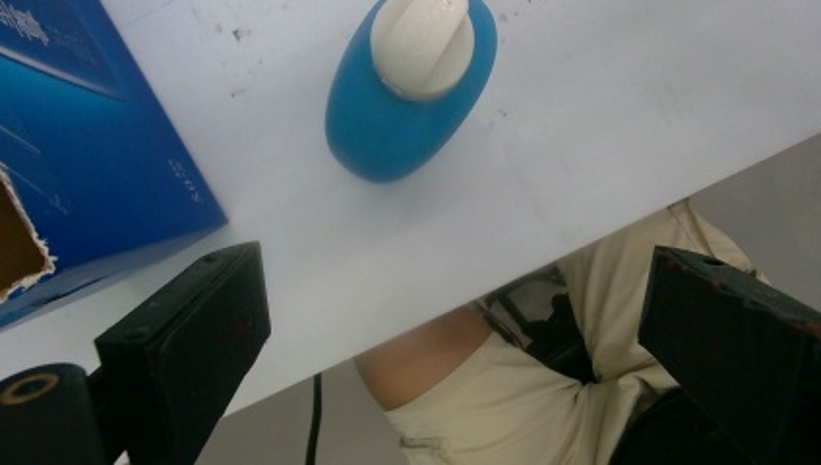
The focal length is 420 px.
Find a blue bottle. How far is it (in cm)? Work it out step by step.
Pixel: (403, 97)
Edge pixels: (346, 51), (467, 111)
Size in the image = √((467 − 346)² + (111 − 51)²) = 135 px
True size ≈ 5.1 cm
Distance from the camera = focal length × true size ÷ size in the image = 420 × 5.1 ÷ 135 = 15.9 cm
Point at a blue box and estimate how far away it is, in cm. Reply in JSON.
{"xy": [109, 202], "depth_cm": 21.1}
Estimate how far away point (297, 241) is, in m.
0.332
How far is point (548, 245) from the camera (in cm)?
34.6
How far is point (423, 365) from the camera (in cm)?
40.7
